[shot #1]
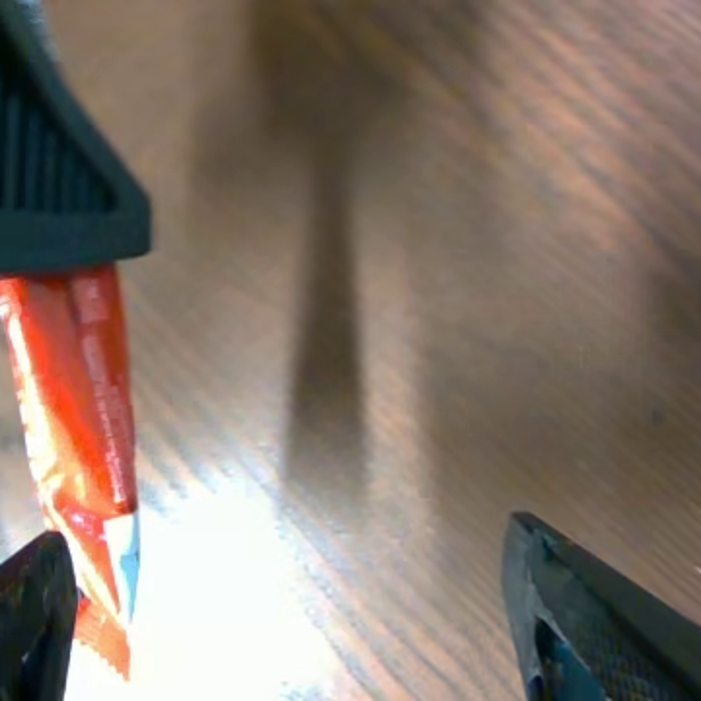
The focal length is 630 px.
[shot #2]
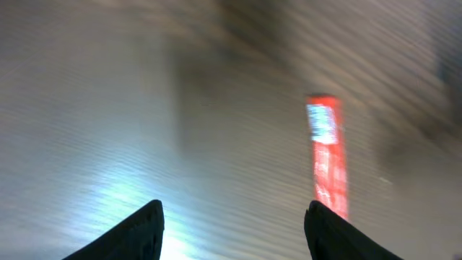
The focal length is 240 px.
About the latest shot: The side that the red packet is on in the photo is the right.
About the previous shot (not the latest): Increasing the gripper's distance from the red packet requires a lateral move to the right.
